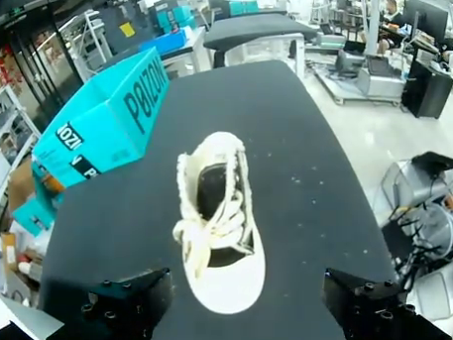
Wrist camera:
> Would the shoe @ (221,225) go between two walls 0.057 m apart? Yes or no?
No
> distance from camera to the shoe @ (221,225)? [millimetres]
206 mm
